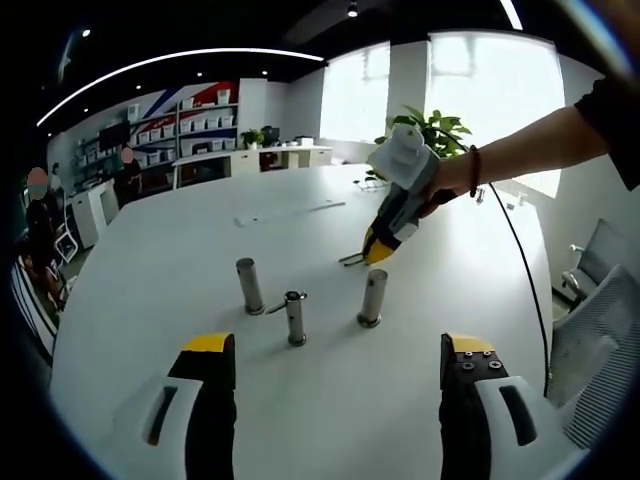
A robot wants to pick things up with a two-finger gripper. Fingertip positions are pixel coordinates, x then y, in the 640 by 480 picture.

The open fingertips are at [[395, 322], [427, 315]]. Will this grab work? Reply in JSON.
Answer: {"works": false, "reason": "misses"}

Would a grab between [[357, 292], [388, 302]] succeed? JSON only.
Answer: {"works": true}

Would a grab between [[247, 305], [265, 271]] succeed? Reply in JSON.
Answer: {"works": true}

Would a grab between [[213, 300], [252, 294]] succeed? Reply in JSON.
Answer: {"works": false, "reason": "finger_hits_object"}

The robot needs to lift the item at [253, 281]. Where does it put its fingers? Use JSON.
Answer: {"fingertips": [[232, 289], [267, 282]]}

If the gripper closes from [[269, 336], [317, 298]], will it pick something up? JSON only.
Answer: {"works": true}

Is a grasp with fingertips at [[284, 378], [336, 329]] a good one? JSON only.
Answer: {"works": false, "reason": "misses"}

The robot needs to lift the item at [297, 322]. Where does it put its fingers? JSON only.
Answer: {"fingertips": [[264, 316], [320, 319]]}

